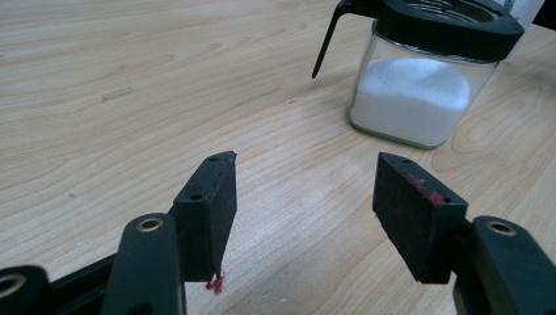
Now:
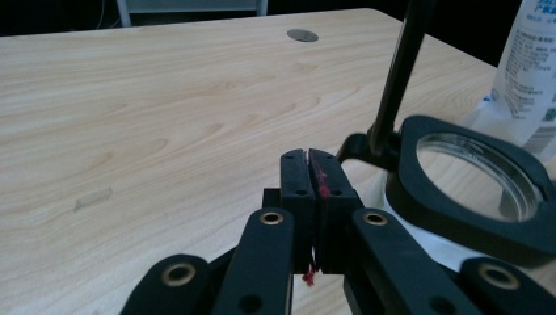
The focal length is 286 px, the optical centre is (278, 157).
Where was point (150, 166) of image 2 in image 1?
[162, 71]
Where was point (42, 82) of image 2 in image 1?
[42, 20]
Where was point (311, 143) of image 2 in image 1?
[304, 53]
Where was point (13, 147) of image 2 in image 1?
[31, 64]
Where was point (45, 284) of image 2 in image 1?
[91, 146]
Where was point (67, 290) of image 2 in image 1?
[112, 149]
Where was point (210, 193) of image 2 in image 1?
[221, 87]
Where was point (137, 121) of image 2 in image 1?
[141, 44]
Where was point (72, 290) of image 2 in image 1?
[116, 148]
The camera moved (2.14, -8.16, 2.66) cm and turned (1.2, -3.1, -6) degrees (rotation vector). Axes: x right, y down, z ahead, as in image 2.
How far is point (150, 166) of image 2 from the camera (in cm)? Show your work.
In image 1: (162, 71)
Lens distortion: small
Without the rotation = (162, 71) rotated by (-1.2, 3.1, 6) degrees = (189, 69)
Shift in y = 69 - 166 = -97 px
Pixels from centre = 69 - 157 = -88 px
Depth = (focal length × move down - pixels from centre × move ahead) / shift = (286 × (-8.16) - (-88) × 2.66) / (-97) = (-2333.76 - (-234.08)) / (-97) = -2099.68 / (-97) = 21.6 cm
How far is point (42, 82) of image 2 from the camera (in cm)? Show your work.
In image 1: (42, 20)
Lens distortion: small
Without the rotation = (42, 20) rotated by (-1.2, 3.1, 6) degrees = (83, 11)
Shift in y = 11 - 82 = -71 px
Pixels from centre = 11 - 157 = -146 px
Depth = (focal length × move down - pixels from centre × move ahead) / shift = (286 × (-8.16) - (-146) × 2.66) / (-71) = (-2333.76 - (-388.36)) / (-71) = -1945.4 / (-71) = 27.4 cm
